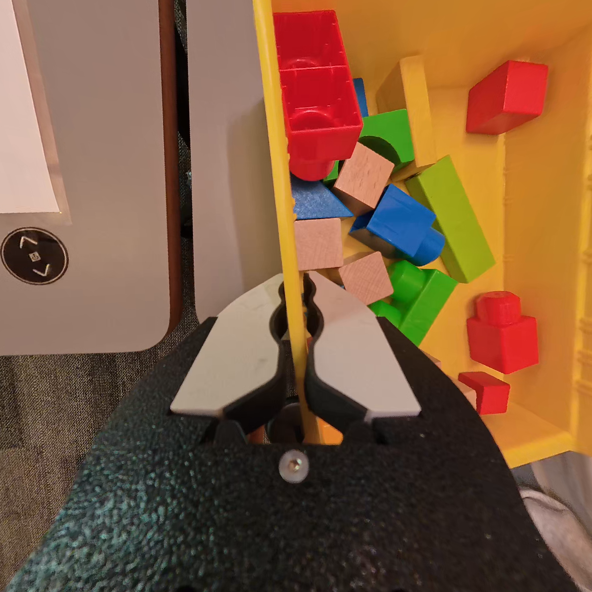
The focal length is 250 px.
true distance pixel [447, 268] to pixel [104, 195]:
24.4 cm
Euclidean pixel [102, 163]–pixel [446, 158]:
22.1 cm
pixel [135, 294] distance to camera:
16.6 cm
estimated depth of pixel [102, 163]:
15.1 cm
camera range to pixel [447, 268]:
19.5 cm
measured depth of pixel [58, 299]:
15.8 cm
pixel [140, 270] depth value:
16.4 cm
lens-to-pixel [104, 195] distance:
15.4 cm
